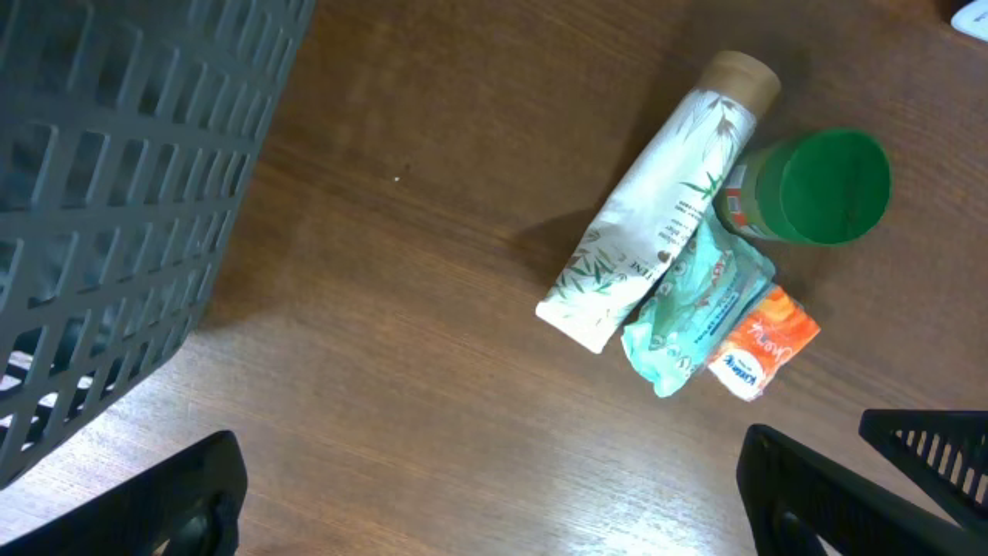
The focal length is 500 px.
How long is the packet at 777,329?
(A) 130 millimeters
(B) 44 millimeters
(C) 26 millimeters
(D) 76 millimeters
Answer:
D
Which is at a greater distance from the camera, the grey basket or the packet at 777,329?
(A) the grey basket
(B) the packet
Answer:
B
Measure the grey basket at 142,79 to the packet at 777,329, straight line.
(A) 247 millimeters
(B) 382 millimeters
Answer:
B
